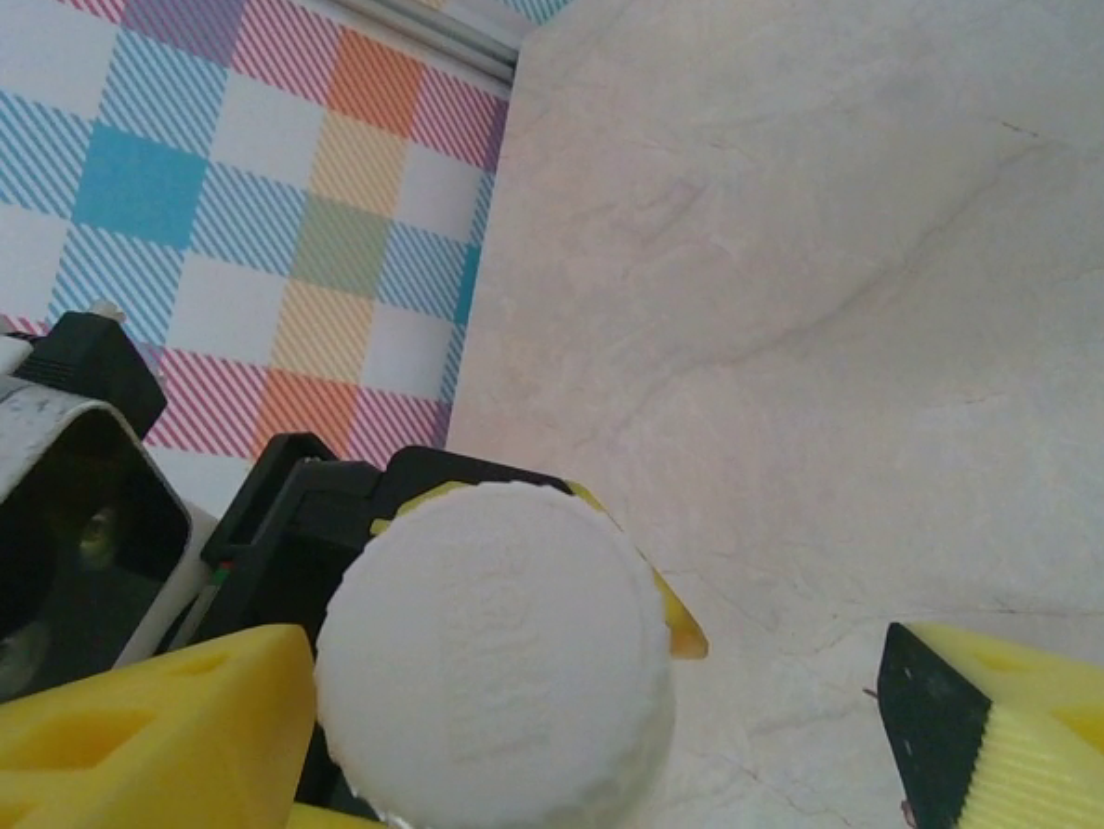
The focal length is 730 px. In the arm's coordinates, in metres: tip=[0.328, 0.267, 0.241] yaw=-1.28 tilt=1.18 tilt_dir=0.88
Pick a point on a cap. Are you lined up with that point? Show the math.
Cap: pixel (493, 653)
Spot straight below the gripper: (597, 660)
Offset right in the picture ≈ 0.004 m
Offset up in the picture ≈ 0.000 m
Picture right, in the arm's axes = (cos(yaw), sin(yaw)) = (cos(-1.28), sin(-1.28)) = (0.287, -0.958)
Picture up, in the arm's axes = (-sin(yaw), cos(yaw)) = (0.958, 0.287)
Move = offset right × picture right + offset up × picture up = 0.004 × (0.287, -0.958) + 0.000 × (0.958, 0.287) = (0.001, -0.004) m
Goal = tip + move = (0.328, 0.267) + (0.001, -0.004) = (0.329, 0.263) m
Distance to move = √(0.001² + (-0.004)²) = 0.004 m
Lined up (within 0.02 m)? 0.004 < 0.02, so yes
